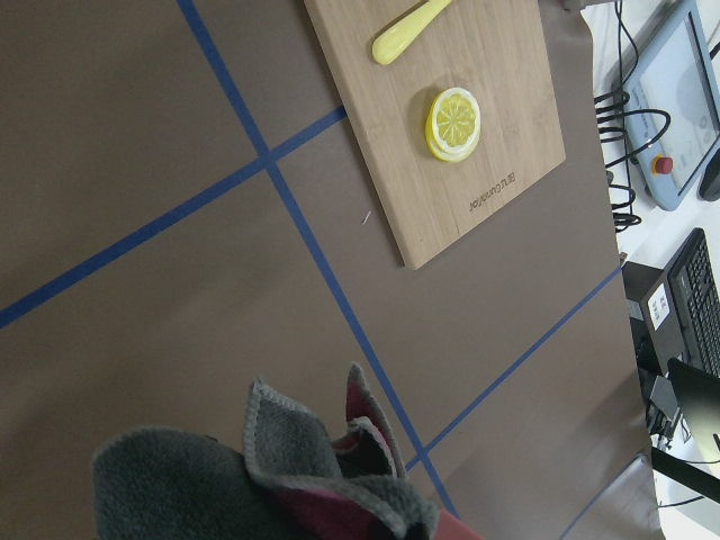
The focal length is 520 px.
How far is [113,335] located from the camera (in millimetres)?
386

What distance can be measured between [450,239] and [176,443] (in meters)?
0.40

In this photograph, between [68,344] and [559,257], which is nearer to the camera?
[68,344]

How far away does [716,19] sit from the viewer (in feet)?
2.92

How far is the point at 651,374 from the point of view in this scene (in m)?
1.02

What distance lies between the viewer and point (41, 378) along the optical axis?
36.6 cm

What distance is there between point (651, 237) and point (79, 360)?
96.6 cm

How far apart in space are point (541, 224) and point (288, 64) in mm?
365

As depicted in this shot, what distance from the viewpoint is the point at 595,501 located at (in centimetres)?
89.6

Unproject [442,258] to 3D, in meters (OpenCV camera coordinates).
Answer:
(0.086, -0.016, 0.551)

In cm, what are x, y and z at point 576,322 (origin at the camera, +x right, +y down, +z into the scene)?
(29.8, 6.8, 72.1)

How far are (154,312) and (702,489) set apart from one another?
105.0cm

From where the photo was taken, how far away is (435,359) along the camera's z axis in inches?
23.04

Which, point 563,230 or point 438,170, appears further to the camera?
point 563,230

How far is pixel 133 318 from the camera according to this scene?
39.1cm

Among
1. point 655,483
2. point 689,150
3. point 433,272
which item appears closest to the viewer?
point 433,272

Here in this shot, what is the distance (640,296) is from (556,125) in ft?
1.54

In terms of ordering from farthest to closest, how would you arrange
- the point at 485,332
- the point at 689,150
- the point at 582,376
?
the point at 689,150 > the point at 582,376 > the point at 485,332

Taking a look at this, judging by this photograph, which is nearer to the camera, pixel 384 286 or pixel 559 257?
pixel 384 286

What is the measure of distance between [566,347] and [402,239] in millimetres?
359

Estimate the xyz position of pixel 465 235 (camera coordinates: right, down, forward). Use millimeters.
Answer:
(112, -40, 560)

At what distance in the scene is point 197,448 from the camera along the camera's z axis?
0.17 meters

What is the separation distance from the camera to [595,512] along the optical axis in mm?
908
